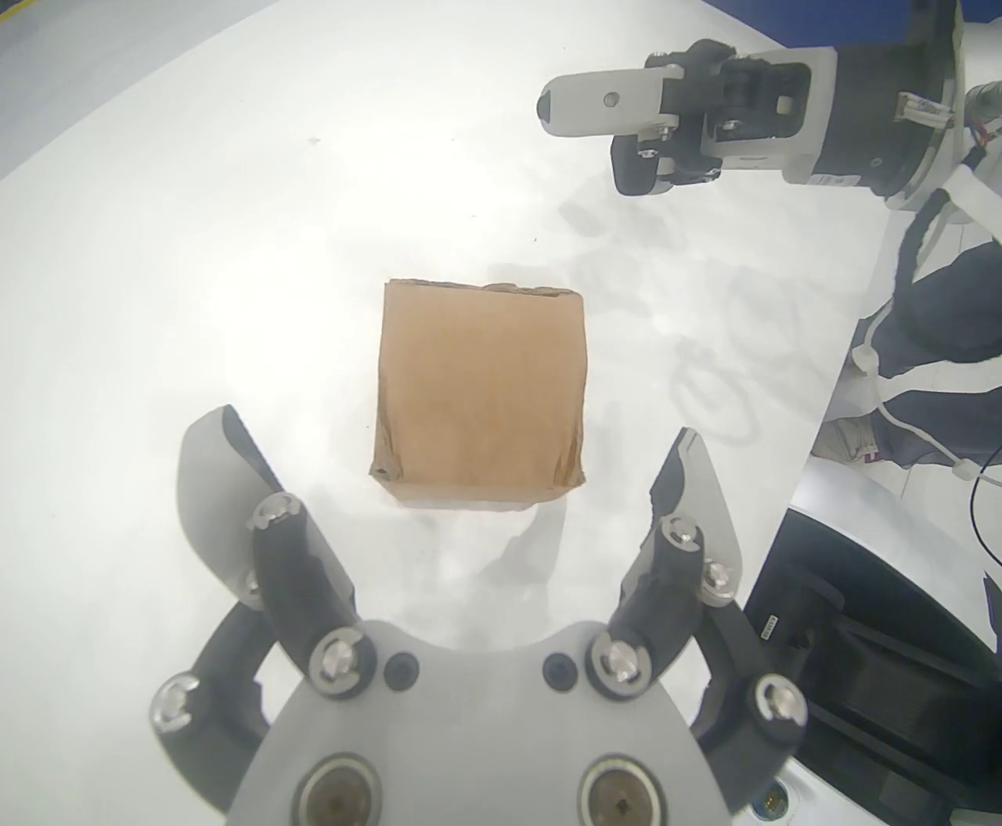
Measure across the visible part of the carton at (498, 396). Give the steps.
Actual span ~ 6.8 cm
Edge pixels: (378, 391), (584, 401)
Span in pixels = sqrt((584 - 378)**2 + (401 - 391)**2) = 206 px
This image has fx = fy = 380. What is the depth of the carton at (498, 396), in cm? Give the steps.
Depth = focal length * actual span / span in pixels = 380 * 6.8 / 206 = 12.5 cm
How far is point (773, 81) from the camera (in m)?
0.127
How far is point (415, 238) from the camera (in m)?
0.258
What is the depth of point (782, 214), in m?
0.292
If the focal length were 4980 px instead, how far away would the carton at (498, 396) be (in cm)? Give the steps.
Depth = focal length * actual span / span in pixels = 4980 * 6.8 / 206 = 164.4 cm
